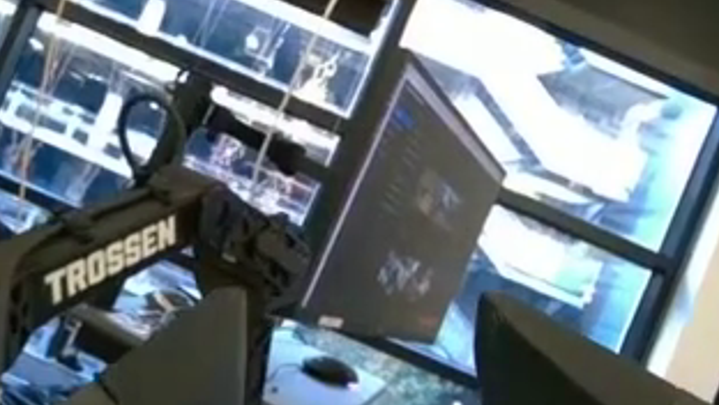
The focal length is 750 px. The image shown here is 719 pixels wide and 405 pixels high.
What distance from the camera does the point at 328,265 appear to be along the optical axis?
94.9cm

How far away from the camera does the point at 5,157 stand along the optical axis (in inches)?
133.41

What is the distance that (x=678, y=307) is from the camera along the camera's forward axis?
11.554 ft

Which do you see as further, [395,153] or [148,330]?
[148,330]

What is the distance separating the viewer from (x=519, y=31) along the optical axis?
373.7cm

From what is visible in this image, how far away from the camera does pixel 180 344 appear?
8.3 cm

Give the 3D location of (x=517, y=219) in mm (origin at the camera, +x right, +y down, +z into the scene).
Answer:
(763, 84, 3754)

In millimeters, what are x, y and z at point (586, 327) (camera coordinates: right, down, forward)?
(1093, 612, 3742)

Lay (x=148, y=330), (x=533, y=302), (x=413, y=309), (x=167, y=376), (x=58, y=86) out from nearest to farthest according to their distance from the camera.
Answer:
(x=167, y=376) → (x=148, y=330) → (x=413, y=309) → (x=58, y=86) → (x=533, y=302)

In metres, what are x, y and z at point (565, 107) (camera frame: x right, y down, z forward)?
(1.002, -0.472, 3.764)

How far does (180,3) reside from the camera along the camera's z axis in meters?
3.53

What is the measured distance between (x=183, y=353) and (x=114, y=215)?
1.250 feet

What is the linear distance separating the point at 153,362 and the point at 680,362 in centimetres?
362.4

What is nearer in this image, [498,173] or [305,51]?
[498,173]

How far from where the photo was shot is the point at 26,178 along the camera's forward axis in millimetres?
3397

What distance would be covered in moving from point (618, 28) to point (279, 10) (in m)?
1.62

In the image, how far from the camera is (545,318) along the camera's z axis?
0.10 m

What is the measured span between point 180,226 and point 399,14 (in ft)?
10.41

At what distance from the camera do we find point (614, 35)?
3.65m

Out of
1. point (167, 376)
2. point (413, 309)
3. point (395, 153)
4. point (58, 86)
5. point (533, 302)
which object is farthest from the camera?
point (533, 302)

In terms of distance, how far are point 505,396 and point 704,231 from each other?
12.611ft

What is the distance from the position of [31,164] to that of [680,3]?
125.93 inches

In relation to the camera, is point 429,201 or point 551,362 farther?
point 429,201
